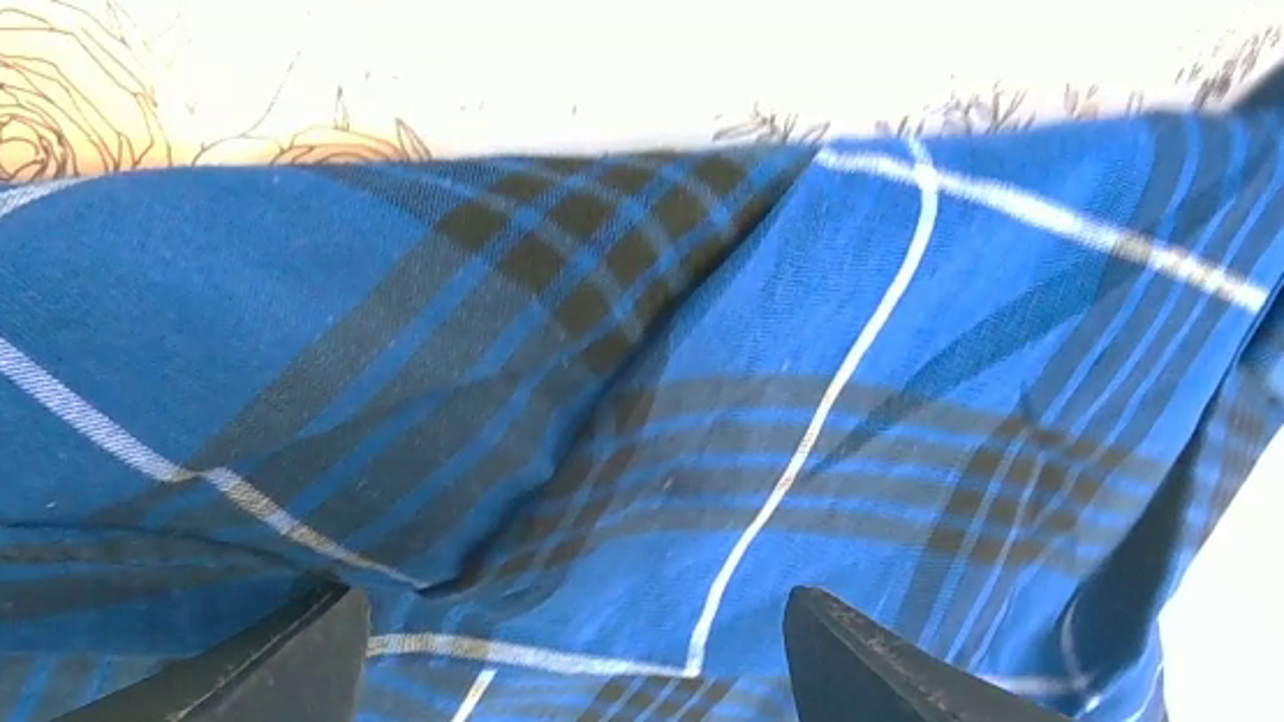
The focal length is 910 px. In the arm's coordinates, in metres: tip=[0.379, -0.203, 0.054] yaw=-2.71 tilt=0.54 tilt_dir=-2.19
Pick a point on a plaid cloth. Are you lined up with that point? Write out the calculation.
Plaid cloth: pixel (577, 408)
Spot straight below the gripper: (530, 551)
Error right in the image ≈ 0.011 m
Error up in the image ≈ 0.026 m
Image right, in the arm's axes = (cos(yaw), sin(yaw)) = (cos(-2.71), sin(-2.71)) = (-0.908, -0.418)
Image up, in the arm's axes = (-sin(yaw), cos(yaw)) = (0.418, -0.908)
Move = error right × image right + error up × image up = 0.011 × (-0.908, -0.418) + 0.026 × (0.418, -0.908) = (0.001, -0.028) m
New position = tip + move = (0.379, -0.203) + (0.001, -0.028) = (0.380, -0.231) m
Length of the move = √(0.001² + (-0.028)²) = 0.028 m
Lined up (within 0.02 m)? 0.028 ≥ 0.02, so no
